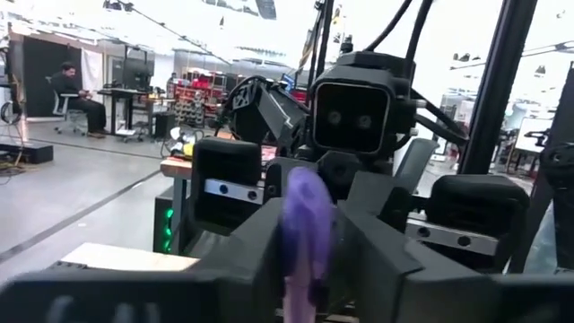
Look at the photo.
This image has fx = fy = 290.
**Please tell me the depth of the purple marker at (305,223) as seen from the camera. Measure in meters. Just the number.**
0.09

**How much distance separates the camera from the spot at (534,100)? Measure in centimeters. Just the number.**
387

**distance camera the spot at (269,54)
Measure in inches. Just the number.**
189

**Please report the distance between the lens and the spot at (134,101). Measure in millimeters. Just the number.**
5153

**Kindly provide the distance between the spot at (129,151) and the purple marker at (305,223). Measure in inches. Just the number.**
223

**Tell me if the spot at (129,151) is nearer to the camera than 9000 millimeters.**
yes

